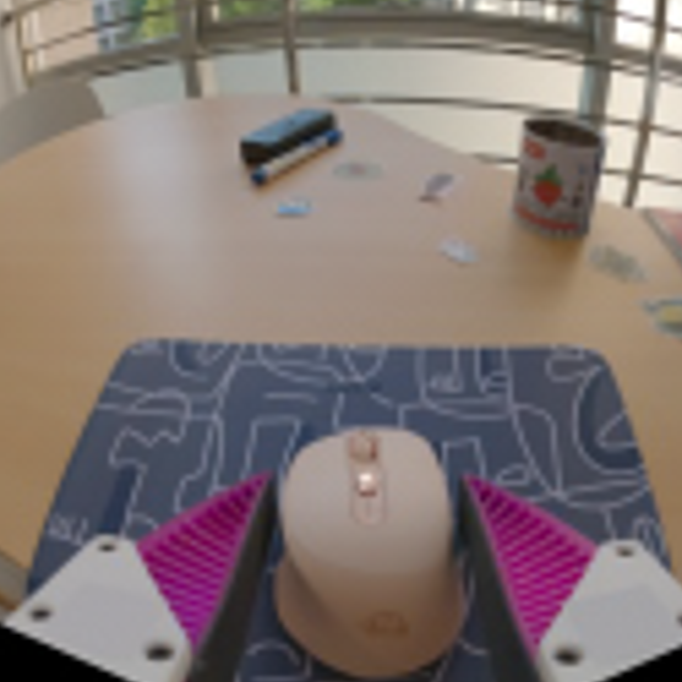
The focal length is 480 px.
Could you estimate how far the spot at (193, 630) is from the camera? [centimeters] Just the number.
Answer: 8
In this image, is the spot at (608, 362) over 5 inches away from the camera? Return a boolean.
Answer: True
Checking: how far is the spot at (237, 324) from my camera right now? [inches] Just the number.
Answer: 12
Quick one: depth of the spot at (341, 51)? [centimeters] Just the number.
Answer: 147
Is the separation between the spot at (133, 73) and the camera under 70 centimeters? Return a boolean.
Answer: False
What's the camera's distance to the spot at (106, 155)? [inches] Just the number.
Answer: 23
